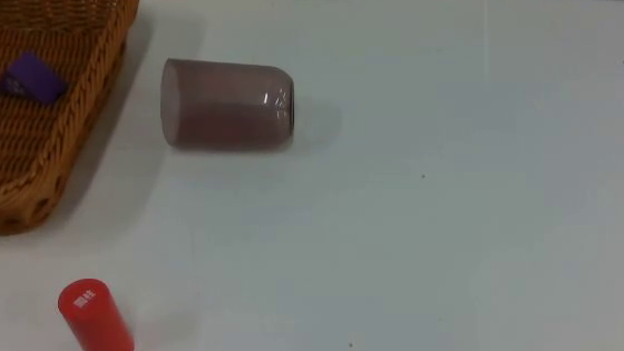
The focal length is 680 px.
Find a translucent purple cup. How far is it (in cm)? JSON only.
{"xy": [225, 103], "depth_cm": 51.5}
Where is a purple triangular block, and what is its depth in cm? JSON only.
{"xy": [29, 74], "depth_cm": 56.9}
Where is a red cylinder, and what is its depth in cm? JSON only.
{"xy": [94, 322], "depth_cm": 38.6}
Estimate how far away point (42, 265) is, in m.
0.48
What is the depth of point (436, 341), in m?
0.44
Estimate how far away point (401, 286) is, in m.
0.47
